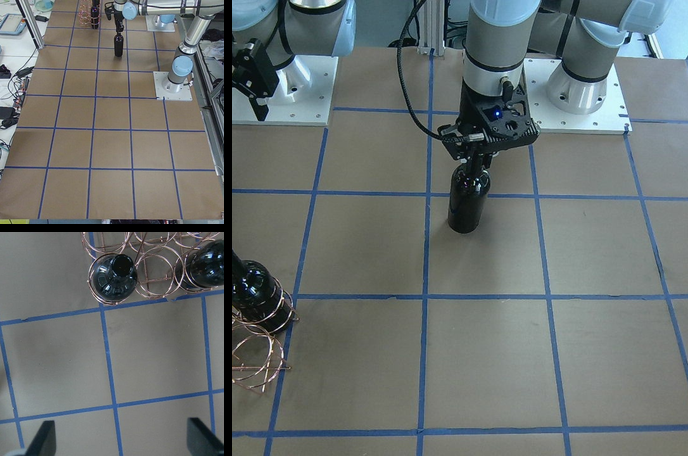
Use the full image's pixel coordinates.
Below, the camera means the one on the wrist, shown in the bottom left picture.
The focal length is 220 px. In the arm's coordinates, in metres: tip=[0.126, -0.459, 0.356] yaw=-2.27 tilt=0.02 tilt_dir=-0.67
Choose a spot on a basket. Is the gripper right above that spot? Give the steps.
Basket: at (153, 260)
Going straight down, the gripper lands at: (109, 357)
Offset right in the image: about 0.104 m
Offset up in the image: about 0.225 m
Image right, in the arm's axes = (cos(yaw), sin(yaw)) = (cos(-2.27), sin(-2.27)) = (-0.644, -0.765)
Image up, in the arm's axes = (-sin(yaw), cos(yaw)) = (0.765, -0.644)
Move = offset right * image right + offset up * image up = 0.104 * (-0.644, -0.765) + 0.225 * (0.765, -0.644) = (0.105, -0.224) m
New position = tip + move = (0.126, -0.459) + (0.105, -0.224) = (0.231, -0.683) m
Length of the move = sqrt(0.105^2 + (-0.224)^2) = 0.247 m
Lined up (within 0.02 m)? 0.247 >= 0.02, so no
